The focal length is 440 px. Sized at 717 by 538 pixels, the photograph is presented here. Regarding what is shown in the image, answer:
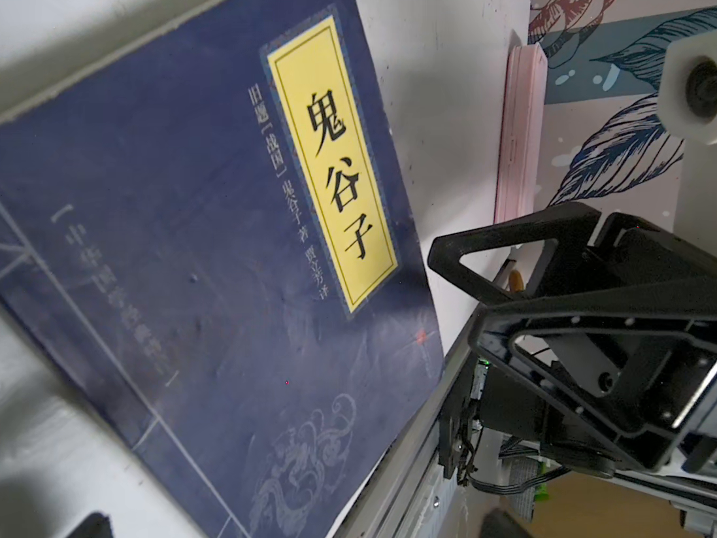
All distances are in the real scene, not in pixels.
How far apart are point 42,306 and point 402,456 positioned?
288 mm

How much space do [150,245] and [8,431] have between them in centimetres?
4.5

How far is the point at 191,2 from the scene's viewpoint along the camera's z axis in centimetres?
11.1

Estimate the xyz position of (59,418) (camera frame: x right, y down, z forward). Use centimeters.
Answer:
(-6.6, 3.1, 8.8)

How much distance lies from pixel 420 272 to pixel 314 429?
3.13 inches

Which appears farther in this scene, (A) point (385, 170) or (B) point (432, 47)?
(B) point (432, 47)

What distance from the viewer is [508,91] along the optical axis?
1.650 feet

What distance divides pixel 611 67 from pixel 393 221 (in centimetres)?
58.7

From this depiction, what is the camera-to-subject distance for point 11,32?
0.237ft

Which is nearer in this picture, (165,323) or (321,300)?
(165,323)

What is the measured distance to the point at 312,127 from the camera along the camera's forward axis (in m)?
0.139

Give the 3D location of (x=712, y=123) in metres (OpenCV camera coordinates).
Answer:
(0.121, -0.047, 0.175)

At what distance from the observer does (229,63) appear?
10.9 centimetres

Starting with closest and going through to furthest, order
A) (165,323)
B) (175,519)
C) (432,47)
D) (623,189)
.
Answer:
(165,323), (175,519), (432,47), (623,189)

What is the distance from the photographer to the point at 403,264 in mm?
193

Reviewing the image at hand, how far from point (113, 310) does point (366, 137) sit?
0.341ft

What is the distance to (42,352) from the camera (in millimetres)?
78

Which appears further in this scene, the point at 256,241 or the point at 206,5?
the point at 256,241

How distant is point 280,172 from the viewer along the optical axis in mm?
130

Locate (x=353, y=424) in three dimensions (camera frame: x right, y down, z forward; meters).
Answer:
(-0.004, 0.062, 0.190)

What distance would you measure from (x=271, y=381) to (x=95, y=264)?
73 millimetres

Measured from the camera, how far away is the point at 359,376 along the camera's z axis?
18.6 centimetres

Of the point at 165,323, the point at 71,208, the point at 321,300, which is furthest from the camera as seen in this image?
the point at 321,300
